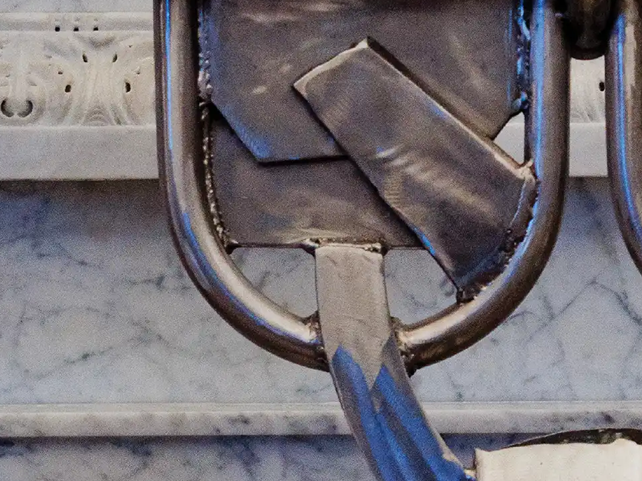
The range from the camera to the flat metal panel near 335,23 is 1.49 meters.
